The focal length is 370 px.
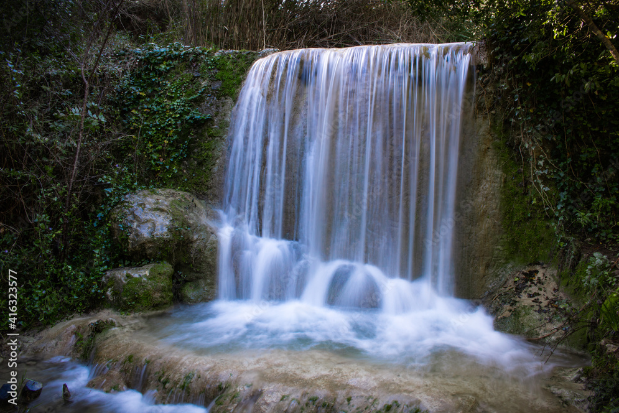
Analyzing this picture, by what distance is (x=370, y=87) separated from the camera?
5907 millimetres

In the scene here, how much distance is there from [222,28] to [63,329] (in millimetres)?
6918

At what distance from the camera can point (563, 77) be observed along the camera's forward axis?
14.1 feet

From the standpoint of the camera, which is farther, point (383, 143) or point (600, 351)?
point (383, 143)

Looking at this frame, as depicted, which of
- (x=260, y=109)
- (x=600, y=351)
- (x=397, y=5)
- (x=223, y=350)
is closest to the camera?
(x=600, y=351)

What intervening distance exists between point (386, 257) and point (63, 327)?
176 inches

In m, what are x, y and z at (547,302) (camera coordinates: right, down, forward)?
(2.91, 1.18, 4.56)

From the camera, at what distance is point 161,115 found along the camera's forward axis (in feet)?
22.6

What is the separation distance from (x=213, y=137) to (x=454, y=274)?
4.75 m

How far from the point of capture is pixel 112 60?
717 centimetres

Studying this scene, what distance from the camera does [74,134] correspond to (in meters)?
5.77

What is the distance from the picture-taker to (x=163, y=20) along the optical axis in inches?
412

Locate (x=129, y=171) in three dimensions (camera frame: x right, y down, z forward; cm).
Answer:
(-318, -62, 660)

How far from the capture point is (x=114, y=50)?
7.26 m

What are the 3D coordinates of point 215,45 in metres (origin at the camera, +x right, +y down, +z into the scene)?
(-2.17, -3.72, 8.61)

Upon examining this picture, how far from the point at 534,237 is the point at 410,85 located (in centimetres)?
280

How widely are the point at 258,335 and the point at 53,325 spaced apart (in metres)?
2.77

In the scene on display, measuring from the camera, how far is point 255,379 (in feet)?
10.9

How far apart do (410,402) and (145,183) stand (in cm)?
564

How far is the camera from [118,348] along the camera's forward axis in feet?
13.3

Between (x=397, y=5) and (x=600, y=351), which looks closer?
(x=600, y=351)

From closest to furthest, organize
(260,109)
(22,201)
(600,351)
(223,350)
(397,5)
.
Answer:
(600,351) < (223,350) < (22,201) < (260,109) < (397,5)

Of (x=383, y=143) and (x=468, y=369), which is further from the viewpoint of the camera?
(x=383, y=143)
